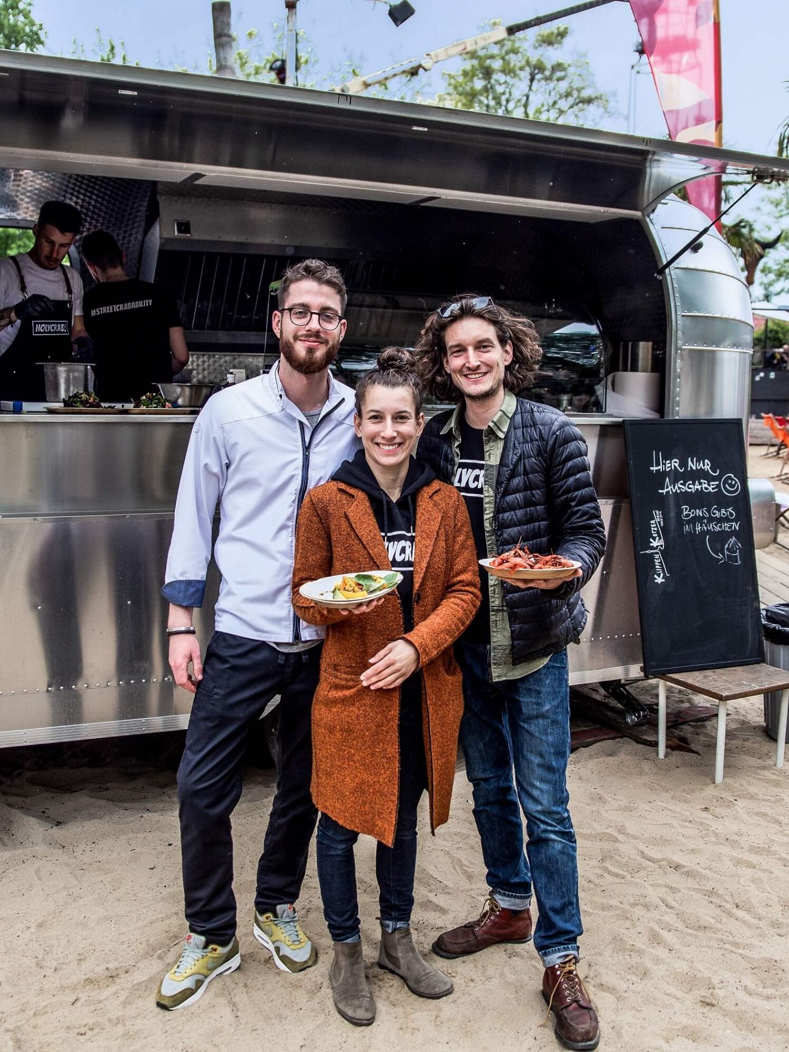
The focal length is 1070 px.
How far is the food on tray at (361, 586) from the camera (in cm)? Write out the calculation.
Edge pixels: (333, 587), (397, 584)
Physical span: about 15.1 cm
Span in pixels = sqrt((397 - 333)^2 + (587 - 584)^2) = 64 px
Depth = focal length * physical span / span in pixels = 1070 * 15.1 / 64 = 252.5 cm
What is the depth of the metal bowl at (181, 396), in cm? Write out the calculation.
Edge pixels: (156, 385), (215, 387)
Physical span: about 25.4 cm
Span in pixels = sqrt((215 - 156)^2 + (387 - 385)^2) = 59 px
Depth = focal length * physical span / span in pixels = 1070 * 25.4 / 59 = 460.6 cm
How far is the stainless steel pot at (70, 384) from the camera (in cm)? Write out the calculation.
Edge pixels: (44, 382), (94, 382)
Physical span: about 20.0 cm
Span in pixels = 94 - 44 = 50 px
Depth = focal length * physical span / span in pixels = 1070 * 20.0 / 50 = 428.0 cm
